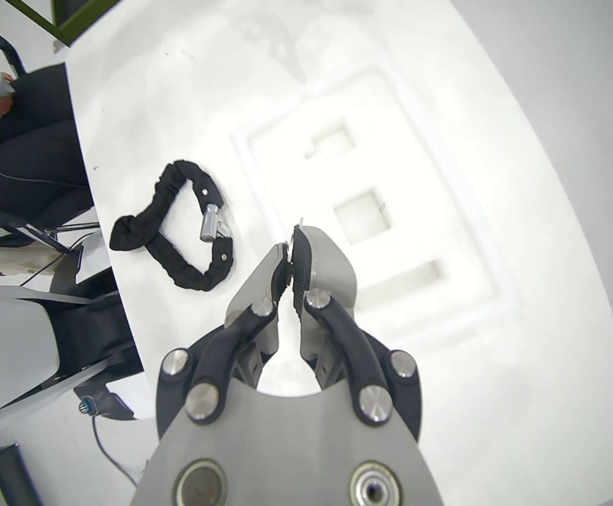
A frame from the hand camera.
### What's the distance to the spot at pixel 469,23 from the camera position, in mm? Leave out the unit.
254

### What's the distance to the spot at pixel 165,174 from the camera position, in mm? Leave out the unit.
314

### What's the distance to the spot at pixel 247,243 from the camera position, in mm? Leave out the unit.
314

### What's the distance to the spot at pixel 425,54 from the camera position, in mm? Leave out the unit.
265

